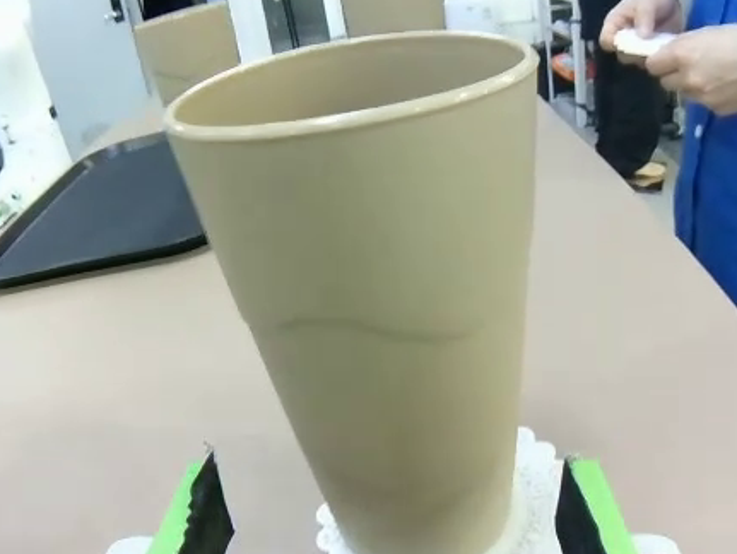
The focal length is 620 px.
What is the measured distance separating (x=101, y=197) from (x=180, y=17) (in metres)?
0.216

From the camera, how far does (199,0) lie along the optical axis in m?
3.766

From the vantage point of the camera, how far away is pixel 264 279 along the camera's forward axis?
4.96 inches

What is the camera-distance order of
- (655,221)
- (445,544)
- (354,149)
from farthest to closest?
(655,221) > (445,544) > (354,149)

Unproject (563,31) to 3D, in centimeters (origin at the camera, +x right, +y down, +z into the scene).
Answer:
(108.7, -139.0, 319.6)

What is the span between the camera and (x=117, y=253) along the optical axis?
43.4 centimetres

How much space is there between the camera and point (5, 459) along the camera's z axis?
274 mm

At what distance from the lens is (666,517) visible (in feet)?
0.628

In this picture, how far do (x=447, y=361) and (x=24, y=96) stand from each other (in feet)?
3.251

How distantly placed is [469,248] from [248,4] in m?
4.312

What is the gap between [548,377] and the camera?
0.268 m

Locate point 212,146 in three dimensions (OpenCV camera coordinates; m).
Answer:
(-0.028, -0.024, 0.110)

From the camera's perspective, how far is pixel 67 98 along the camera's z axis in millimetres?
4173

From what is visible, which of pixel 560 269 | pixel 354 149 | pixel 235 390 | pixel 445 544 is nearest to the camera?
pixel 354 149

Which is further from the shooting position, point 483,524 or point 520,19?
point 520,19

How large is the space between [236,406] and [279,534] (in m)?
0.083

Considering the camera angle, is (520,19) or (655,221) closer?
(655,221)

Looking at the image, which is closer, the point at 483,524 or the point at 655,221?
the point at 483,524

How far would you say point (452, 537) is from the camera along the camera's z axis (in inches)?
7.02

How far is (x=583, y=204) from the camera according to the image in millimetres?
408

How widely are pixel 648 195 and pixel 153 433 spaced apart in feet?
7.931

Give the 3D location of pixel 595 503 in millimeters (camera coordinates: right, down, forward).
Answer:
(44, 44, 109)

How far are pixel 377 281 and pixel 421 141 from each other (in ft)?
0.093
